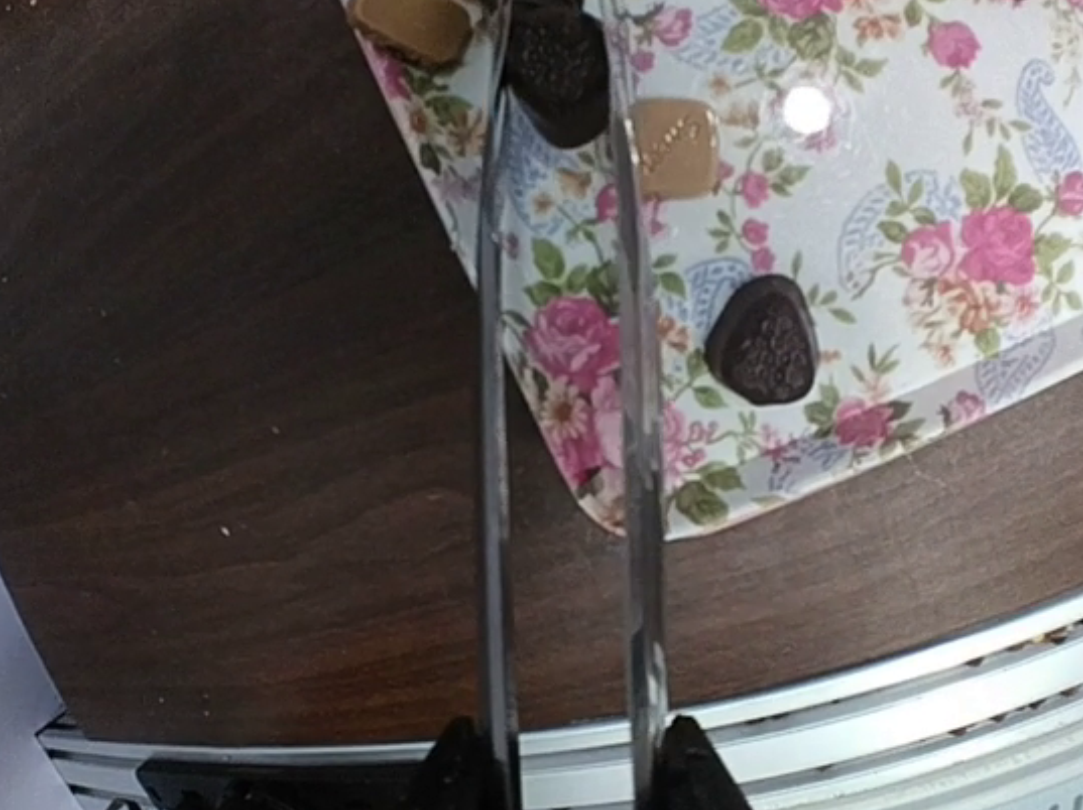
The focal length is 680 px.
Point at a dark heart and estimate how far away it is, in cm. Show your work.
Pixel: (761, 337)
Edges: (761, 277), (761, 406)
Apparent size = 406 - 277 = 129 px
Actual size: about 3.3 cm
Distance from the camera = focal length * actual size / apparent size = 680 * 3.3 / 129 = 17.4 cm
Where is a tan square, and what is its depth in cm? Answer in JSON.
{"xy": [674, 144], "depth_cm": 16.3}
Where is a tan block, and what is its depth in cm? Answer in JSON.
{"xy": [406, 3], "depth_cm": 15.5}
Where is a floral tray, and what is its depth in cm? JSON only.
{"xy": [950, 156], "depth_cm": 15.6}
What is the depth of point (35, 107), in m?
0.220
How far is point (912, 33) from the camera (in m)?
0.150
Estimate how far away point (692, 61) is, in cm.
16.5
